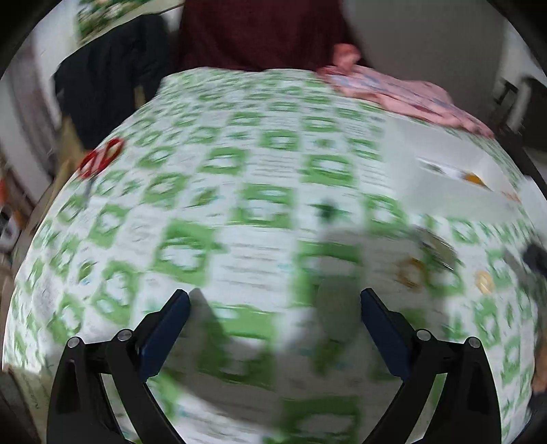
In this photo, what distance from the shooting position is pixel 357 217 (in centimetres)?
14.6

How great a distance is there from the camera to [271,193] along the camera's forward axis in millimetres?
159

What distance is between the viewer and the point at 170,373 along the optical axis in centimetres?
8.5

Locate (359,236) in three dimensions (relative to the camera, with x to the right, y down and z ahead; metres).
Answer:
(0.058, 0.003, 0.136)

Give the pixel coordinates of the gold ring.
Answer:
(410, 273)

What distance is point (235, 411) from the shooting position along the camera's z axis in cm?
7.6

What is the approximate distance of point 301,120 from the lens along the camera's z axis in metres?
0.235

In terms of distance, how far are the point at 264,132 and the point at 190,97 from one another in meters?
0.228

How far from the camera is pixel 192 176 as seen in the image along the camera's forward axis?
0.173 m

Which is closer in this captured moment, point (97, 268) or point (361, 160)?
point (97, 268)

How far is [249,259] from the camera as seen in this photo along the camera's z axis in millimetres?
127

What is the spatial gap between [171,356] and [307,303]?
0.083 metres

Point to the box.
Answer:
[455,178]

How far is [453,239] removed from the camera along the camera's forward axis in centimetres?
13.4

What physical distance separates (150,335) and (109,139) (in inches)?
13.87

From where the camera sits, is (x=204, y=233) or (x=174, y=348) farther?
(x=204, y=233)

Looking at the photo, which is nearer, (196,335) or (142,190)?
(196,335)

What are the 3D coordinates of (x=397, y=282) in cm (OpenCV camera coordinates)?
(7.8, 3.2, 11.6)

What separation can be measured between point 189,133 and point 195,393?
26.1 centimetres
